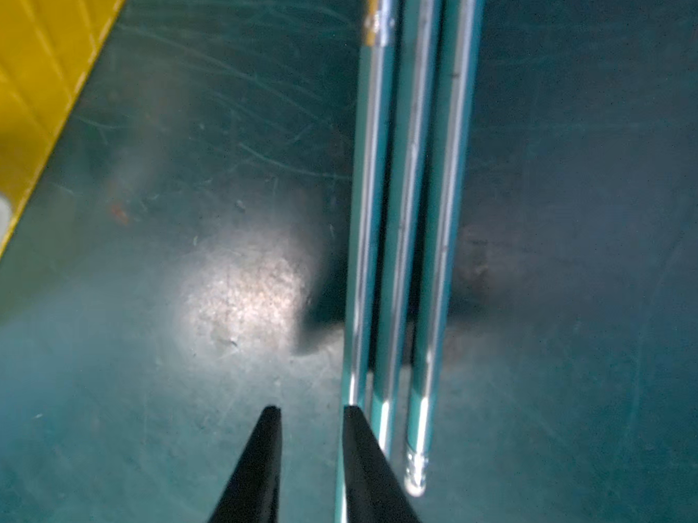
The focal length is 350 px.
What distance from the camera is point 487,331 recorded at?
4.08 inches

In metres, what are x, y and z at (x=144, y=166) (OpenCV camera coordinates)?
(-0.056, -0.024, 0.087)

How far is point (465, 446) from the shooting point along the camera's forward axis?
0.395ft

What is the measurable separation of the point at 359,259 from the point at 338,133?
0.030 m

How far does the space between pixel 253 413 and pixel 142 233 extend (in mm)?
67

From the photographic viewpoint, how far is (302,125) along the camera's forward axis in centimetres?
8.3

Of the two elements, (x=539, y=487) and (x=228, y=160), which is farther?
(x=539, y=487)

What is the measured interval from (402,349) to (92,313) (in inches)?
3.93

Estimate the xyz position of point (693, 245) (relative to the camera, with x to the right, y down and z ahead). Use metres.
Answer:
(0.079, -0.004, 0.093)

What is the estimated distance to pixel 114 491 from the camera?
14.1 centimetres

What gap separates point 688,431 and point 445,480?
0.068 meters

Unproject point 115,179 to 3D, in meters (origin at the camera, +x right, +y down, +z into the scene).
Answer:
(-0.065, -0.022, 0.089)

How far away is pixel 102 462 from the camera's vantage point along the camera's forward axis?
0.443 feet

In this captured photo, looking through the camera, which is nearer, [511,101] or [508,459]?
[511,101]

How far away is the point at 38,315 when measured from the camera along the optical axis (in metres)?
0.108

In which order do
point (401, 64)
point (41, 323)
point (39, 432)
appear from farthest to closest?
point (39, 432) > point (41, 323) > point (401, 64)

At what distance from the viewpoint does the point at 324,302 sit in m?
0.102

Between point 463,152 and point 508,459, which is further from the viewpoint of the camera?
point 508,459

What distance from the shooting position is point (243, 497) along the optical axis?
71 millimetres

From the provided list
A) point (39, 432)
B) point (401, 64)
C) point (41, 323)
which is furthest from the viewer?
point (39, 432)

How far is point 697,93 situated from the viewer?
8.0cm

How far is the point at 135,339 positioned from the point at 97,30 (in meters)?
0.085
